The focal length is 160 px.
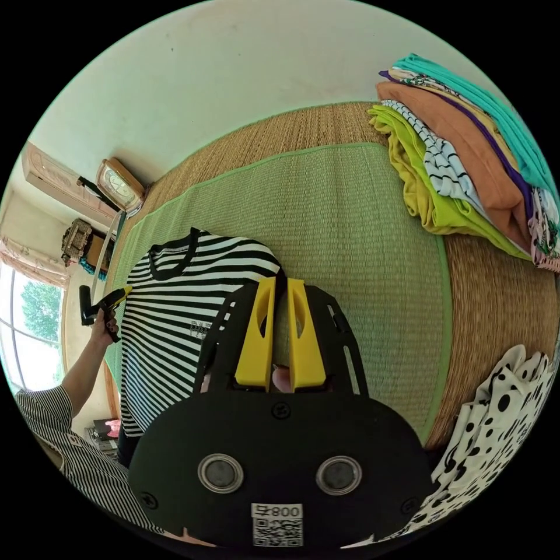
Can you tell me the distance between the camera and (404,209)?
146 millimetres

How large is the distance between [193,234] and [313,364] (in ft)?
0.972

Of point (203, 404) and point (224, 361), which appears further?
point (224, 361)

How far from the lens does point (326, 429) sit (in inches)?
1.52

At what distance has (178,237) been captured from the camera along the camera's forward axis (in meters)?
0.310

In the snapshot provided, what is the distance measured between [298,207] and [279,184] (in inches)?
2.47

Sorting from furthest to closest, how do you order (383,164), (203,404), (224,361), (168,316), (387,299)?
(168,316) → (383,164) → (387,299) → (224,361) → (203,404)

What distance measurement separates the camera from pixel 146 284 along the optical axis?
331mm

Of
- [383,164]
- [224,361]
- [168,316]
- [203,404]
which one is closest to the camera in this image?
[203,404]

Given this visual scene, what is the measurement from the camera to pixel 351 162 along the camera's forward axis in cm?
18.9

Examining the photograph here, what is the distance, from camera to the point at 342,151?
0.653 ft

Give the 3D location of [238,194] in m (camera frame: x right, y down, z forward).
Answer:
(-0.080, -0.163, 0.263)

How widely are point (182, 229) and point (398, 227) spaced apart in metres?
0.388

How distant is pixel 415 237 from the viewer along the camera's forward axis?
0.451 ft

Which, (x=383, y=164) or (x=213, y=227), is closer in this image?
(x=383, y=164)

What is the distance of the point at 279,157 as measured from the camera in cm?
24.4

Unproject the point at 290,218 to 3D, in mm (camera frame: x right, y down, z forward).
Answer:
(11, -88, 206)

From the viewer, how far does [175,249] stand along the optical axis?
0.296 m

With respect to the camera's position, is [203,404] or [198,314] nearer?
[203,404]

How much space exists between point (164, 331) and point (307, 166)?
0.389 metres

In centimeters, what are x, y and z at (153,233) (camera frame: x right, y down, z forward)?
(-39.1, -15.5, 38.8)

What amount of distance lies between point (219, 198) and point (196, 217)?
6.5 cm

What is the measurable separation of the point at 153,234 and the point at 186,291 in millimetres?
301
